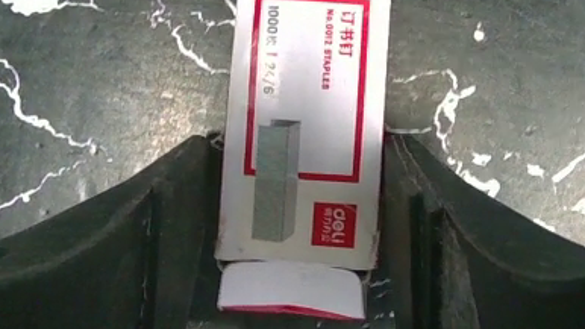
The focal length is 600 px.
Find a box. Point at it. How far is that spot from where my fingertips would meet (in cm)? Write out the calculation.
Where the fingertips would meet: at (296, 147), depth ≈ 14.9 cm
Box: at (305, 112), depth ≈ 13.8 cm
Forward = object depth - fingertip depth = 13.8 - 14.9 = -1.1 cm
Right of the fingertips ≈ 0.3 cm
Down from the fingertips ≈ -0.9 cm
Total distance = √(forward² + right² + down²) = √((-1.1)² + 0.3² + (-0.9)²) = 1.5 cm
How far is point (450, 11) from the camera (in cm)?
15.5
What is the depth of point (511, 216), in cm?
9.2
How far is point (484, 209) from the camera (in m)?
0.094
